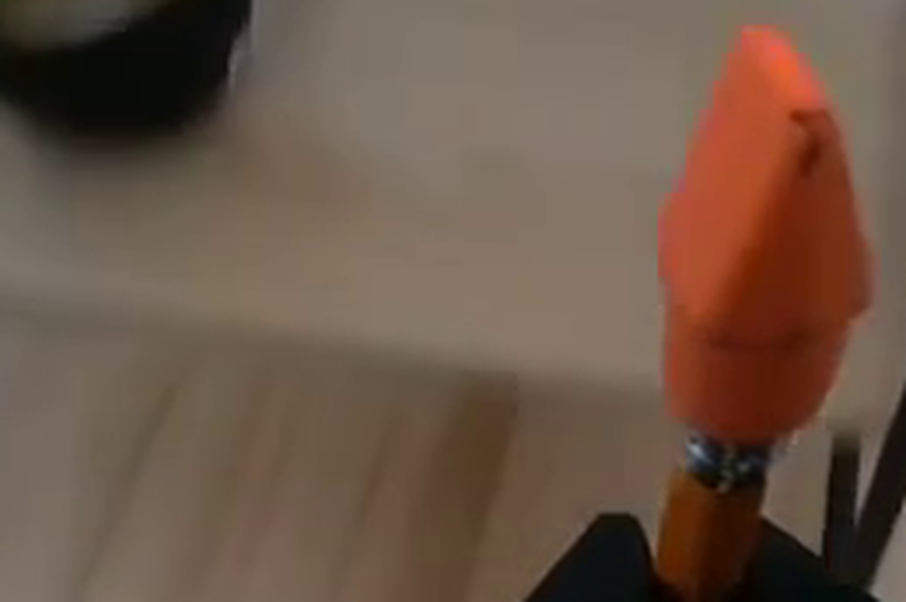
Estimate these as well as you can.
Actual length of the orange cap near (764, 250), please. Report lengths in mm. 27 millimetres
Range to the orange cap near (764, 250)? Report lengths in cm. 6.7 centimetres
